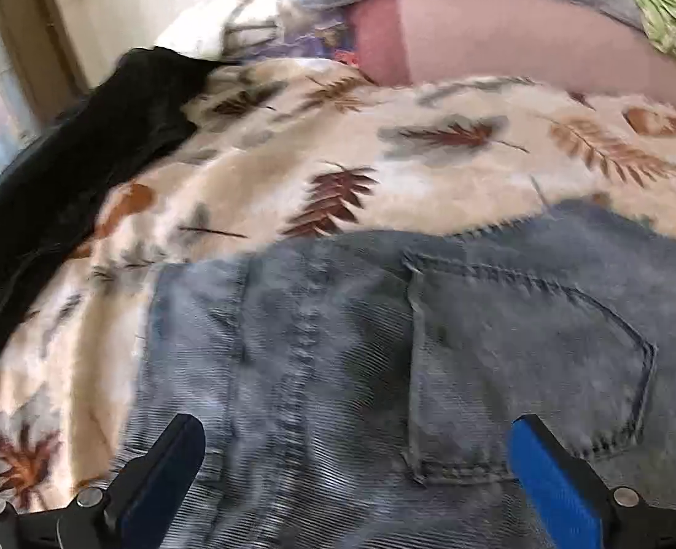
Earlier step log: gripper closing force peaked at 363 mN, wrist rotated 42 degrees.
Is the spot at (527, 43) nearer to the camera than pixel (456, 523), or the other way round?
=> pixel (456, 523)
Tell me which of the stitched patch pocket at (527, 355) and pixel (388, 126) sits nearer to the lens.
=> the stitched patch pocket at (527, 355)
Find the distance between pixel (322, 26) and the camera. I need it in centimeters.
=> around 60.0 cm
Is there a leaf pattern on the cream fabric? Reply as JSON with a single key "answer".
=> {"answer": "yes"}
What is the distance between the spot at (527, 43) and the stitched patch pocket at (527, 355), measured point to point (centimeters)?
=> around 61.1 cm
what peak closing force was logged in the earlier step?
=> 363 mN
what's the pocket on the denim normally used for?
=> It's for carrying small items such as a phone or wallet.
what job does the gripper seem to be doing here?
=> It seems to be handling clothes laid out on a blanket, possibly to fold or pick them up.
